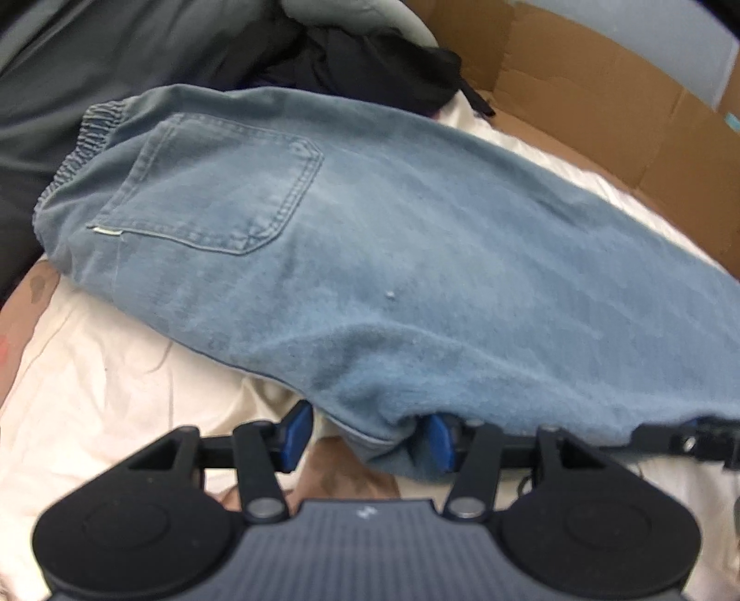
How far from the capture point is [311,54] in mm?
280

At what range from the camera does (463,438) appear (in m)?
0.101

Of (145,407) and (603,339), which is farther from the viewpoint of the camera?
(603,339)

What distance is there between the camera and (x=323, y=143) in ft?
0.851

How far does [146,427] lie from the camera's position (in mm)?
162

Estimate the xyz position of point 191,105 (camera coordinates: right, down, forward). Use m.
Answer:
(-0.154, -0.198, 0.229)

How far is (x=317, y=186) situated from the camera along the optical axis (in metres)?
0.227

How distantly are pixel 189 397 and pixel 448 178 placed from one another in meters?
0.251

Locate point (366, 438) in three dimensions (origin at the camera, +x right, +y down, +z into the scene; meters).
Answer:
(0.001, 0.047, 0.138)

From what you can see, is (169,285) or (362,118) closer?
(169,285)

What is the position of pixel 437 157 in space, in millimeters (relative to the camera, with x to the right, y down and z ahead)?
(64, -146, 265)

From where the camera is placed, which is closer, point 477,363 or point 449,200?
point 477,363

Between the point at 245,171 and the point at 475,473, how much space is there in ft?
0.806

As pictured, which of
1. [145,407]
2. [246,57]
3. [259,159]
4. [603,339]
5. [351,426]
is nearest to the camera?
[351,426]

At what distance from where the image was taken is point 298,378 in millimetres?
151

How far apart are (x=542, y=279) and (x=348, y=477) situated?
7.11 inches

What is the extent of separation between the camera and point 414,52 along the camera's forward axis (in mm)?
282

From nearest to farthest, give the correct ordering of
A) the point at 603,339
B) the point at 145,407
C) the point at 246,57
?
the point at 145,407
the point at 603,339
the point at 246,57

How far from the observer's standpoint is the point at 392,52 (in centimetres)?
27.5

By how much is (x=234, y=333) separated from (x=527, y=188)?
26.8 centimetres

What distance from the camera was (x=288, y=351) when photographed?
15.5cm

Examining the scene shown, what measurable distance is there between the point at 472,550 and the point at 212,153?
0.958 ft

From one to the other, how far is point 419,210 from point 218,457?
0.208 m
